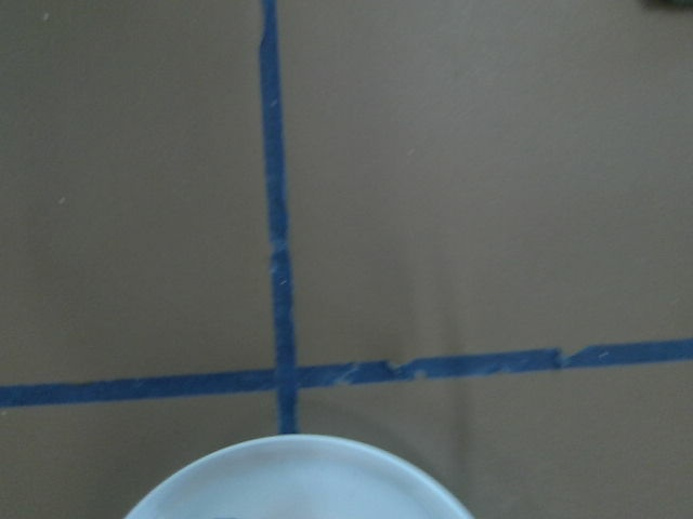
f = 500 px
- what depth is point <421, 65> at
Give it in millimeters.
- I'd estimate 248 millimeters.
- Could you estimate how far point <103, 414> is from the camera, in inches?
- About 9.1 inches.
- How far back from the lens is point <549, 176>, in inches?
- It's 9.5 inches away.
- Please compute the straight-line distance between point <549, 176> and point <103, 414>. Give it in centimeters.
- Around 23.7 centimeters, point to point.
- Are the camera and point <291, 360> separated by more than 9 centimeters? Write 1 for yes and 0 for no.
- 1
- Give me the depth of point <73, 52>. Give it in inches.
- 9.9 inches, roughly.
